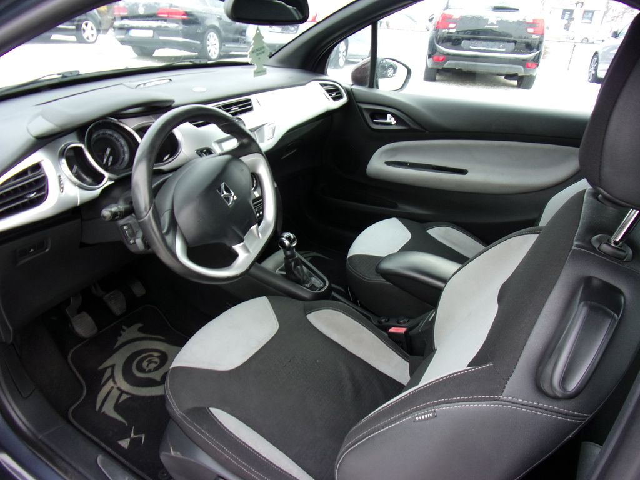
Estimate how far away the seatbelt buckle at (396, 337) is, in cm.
113.5
